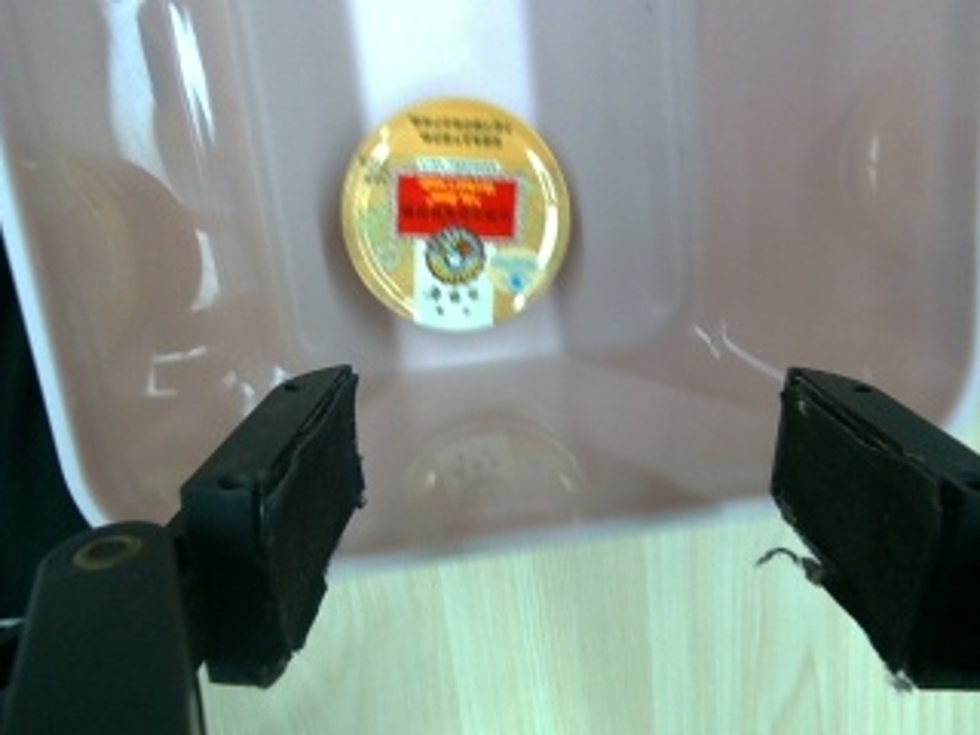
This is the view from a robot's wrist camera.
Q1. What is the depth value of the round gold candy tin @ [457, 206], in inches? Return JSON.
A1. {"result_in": 8}

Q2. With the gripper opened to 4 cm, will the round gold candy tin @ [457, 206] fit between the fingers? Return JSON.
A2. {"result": false}

